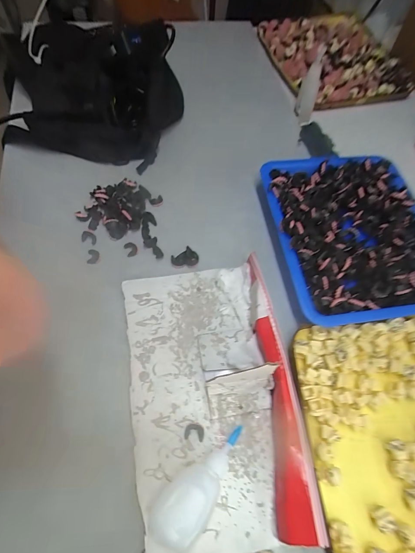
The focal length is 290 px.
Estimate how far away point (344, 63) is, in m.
0.486
